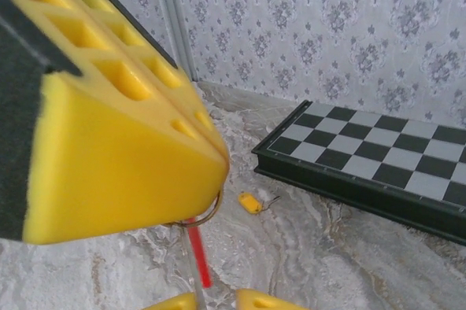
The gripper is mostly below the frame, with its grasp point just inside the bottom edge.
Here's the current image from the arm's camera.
the chessboard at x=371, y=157 separation from fingertips ... 0.409 m
